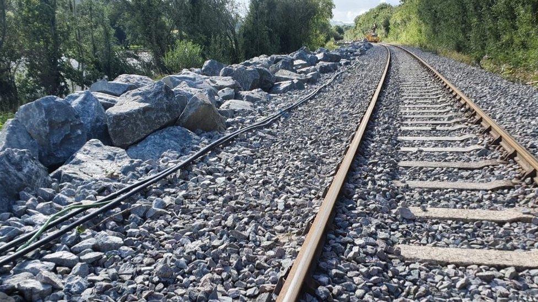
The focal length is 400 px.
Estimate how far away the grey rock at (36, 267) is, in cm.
273.6
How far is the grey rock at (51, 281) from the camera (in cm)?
255.9
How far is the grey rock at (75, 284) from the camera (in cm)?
258.6
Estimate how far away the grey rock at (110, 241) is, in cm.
308.0
